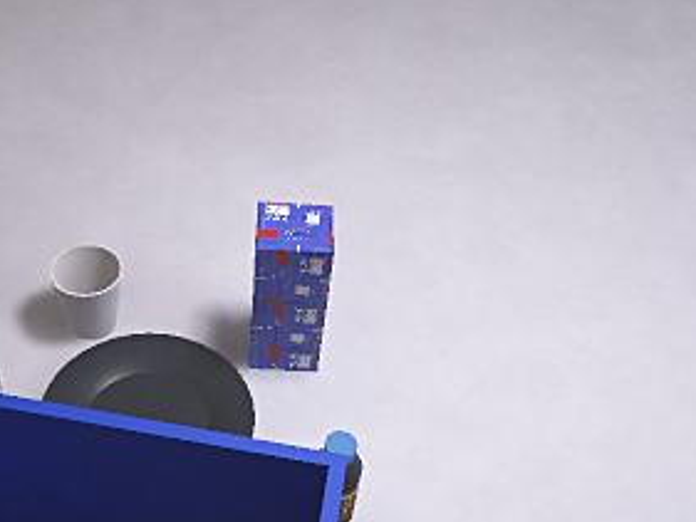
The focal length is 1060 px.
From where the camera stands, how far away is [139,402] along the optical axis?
1104 mm

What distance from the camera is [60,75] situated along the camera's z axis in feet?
4.913

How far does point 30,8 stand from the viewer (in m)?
1.608

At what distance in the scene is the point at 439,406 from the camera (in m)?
1.150
